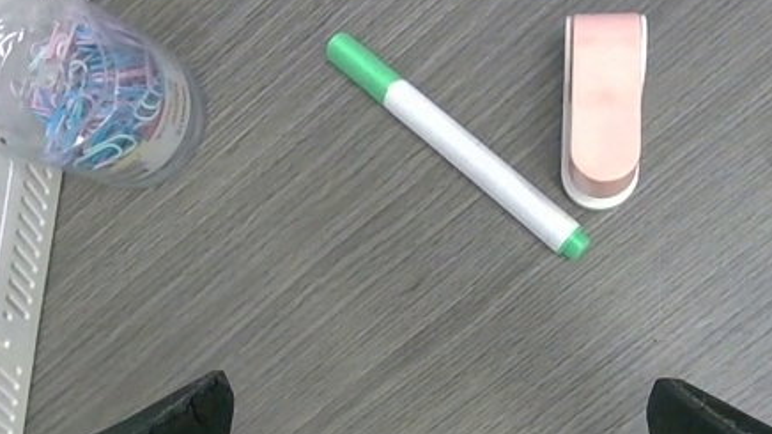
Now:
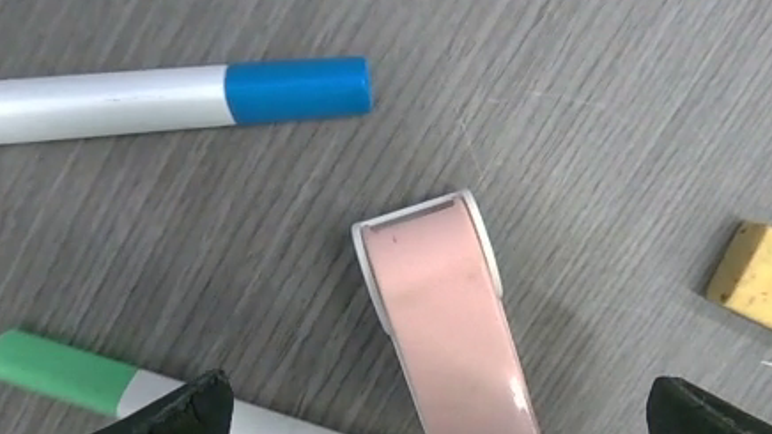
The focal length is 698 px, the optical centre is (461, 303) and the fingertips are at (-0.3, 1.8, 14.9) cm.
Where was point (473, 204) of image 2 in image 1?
[644, 23]
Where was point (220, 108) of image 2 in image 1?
out of view
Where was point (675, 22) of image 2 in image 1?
out of view
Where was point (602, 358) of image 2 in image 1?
[696, 180]
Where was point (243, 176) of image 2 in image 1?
out of view
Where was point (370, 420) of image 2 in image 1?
[530, 164]
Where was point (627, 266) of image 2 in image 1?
[734, 120]
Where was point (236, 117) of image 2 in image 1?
out of view
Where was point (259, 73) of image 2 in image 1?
out of view
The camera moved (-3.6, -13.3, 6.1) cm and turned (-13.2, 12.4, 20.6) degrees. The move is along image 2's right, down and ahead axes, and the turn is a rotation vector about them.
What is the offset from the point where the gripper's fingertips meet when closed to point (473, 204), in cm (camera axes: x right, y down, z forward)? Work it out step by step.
Match in image 1: (644, 23)
Lens distortion: small
With the camera's turn undone = (644, 23) rotated by (13.2, -12.4, -20.6) degrees = (353, -203)
Shift in y = -203 - 204 = -407 px
Pixels from centre = -203 - 303 = -506 px
Depth = (focal length * move down - pixels from centre * move ahead) / shift = (698 * (-13.3) - (-506) * 6.1) / (-407) = (-9283.4 - (-3086.6)) / (-407) = -6196.8 / (-407) = 15.2 cm
Right of the camera = (x - centre x) * depth / focal length = (473 - 461) * 15.2 / 698 = 0.3 cm
Down from the camera = (y - centre y) * depth / focal length = (204 - 303) * 15.2 / 698 = -2.2 cm
From the fingertips = (right, down, depth) - fingertips = (0.3, -2.2, 15.2) - (-0.3, 1.8, 14.9) = (0.6, -4.0, 0.3) cm
Between the fingers? no
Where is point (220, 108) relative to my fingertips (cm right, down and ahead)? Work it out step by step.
Match in image 1: out of view, so can't triangulate
Estimated depth ~ 14.8 cm
Right of the camera = (x - centre x) * depth / focal length = (220 - 461) * 14.8 / 698 = -5.1 cm
Down from the camera = (y - centre y) * depth / focal length = (108 - 303) * 14.8 / 698 = -4.1 cm
From the fingertips = (right, down, depth) - fingertips = (-5.1, -4.1, 14.8) - (-0.3, 1.8, 14.9) = (-4.8, -5.9, -0.1) cm
Between the fingers? no
